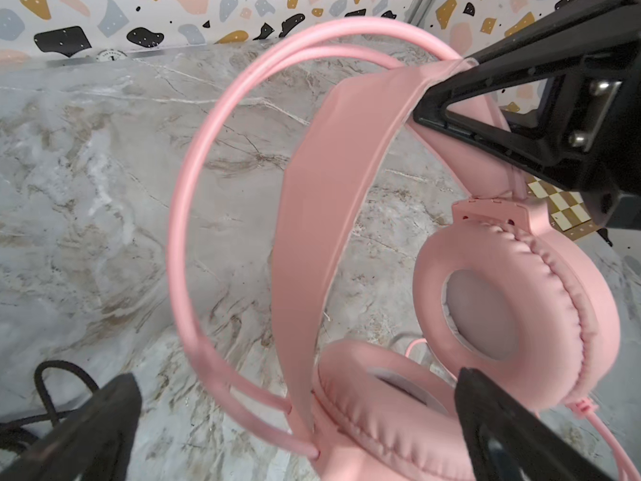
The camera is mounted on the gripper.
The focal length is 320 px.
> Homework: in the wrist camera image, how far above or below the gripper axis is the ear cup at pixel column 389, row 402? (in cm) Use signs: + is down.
4.3
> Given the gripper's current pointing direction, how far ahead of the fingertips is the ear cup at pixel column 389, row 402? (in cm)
2.7
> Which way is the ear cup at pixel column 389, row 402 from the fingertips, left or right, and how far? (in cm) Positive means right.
4.0
